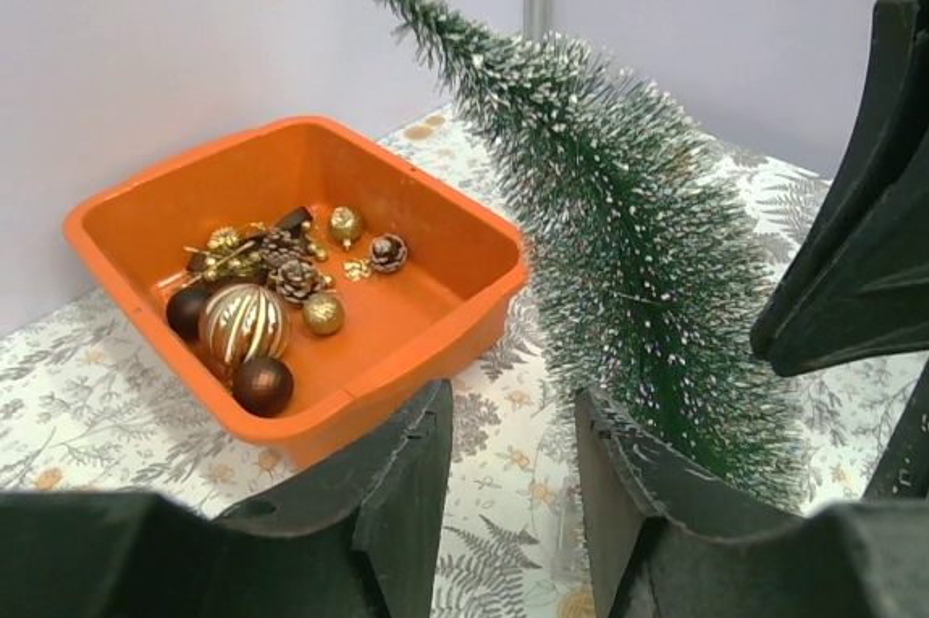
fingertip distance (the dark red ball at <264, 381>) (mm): 416
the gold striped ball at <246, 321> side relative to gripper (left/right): left
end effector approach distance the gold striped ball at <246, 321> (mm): 255
